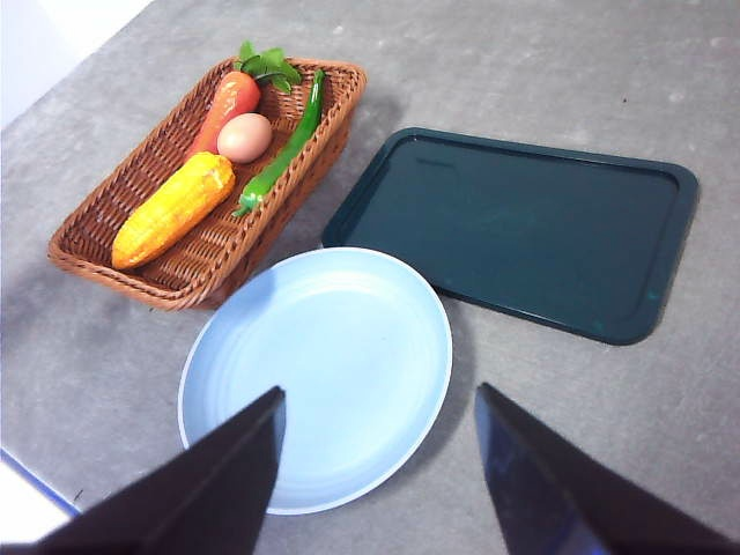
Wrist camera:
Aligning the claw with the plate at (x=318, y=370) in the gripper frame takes 4.6 cm to the left and 13.3 cm down.
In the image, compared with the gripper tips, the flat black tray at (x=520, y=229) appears higher.
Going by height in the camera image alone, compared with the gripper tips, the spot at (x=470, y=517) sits lower.
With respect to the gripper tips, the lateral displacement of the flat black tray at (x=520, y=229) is 11.0 cm to the right.
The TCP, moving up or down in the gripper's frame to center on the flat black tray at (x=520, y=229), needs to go 4.1 cm down.
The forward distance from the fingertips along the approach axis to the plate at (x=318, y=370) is 23.1 cm.
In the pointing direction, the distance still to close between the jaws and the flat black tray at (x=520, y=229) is 28.7 cm.
